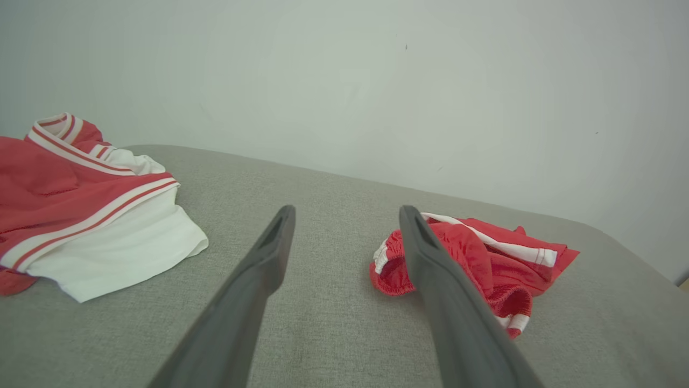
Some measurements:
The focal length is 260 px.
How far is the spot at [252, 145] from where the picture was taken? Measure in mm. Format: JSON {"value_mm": 604}
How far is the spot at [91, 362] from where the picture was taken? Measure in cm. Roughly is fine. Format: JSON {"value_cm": 15}
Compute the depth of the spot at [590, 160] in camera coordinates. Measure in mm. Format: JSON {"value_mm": 685}
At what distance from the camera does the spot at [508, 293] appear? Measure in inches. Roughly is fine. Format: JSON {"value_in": 9}
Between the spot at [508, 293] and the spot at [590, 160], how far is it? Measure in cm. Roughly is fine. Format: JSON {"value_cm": 72}
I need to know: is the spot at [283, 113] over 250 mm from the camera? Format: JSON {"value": true}
